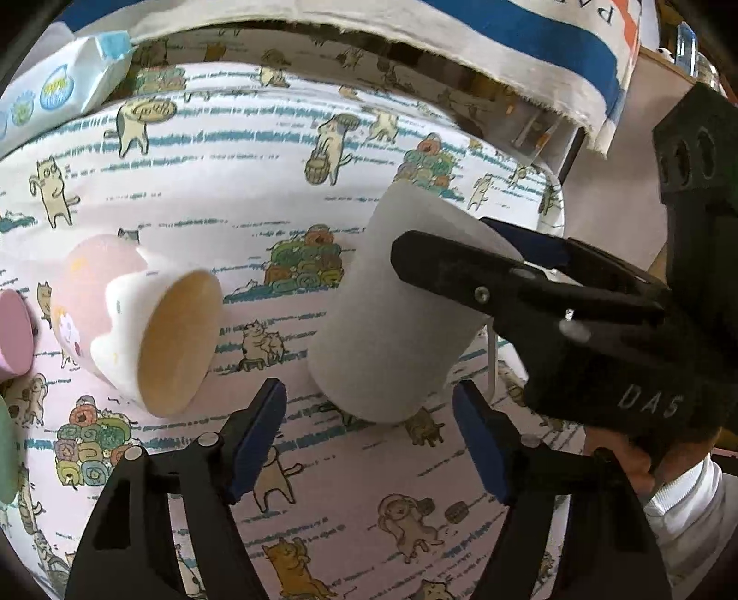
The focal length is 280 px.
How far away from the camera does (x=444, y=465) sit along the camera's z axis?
15.6 centimetres

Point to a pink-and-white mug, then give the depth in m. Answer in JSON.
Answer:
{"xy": [138, 332], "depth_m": 0.084}

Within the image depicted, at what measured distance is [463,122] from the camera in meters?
0.321

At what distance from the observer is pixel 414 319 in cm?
11.4

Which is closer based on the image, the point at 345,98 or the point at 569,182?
the point at 345,98

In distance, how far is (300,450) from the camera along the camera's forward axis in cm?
14.4

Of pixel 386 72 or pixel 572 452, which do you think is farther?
pixel 386 72

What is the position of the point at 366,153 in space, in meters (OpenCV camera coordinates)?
(-0.001, -0.115, 0.190)

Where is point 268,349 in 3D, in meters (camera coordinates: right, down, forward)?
(-0.068, 0.029, 0.186)

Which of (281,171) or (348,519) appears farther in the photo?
(281,171)

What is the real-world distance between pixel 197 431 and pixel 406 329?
0.130 metres

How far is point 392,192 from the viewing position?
4.30 inches

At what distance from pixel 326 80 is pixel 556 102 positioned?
0.231 meters

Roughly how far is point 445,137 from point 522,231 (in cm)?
13.2

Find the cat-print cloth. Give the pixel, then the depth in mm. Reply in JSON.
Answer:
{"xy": [222, 193], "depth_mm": 157}

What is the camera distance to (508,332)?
70mm

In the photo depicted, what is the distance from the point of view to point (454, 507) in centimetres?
13.5

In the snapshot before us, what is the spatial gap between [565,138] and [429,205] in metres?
0.450

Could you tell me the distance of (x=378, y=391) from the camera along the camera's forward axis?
134 mm
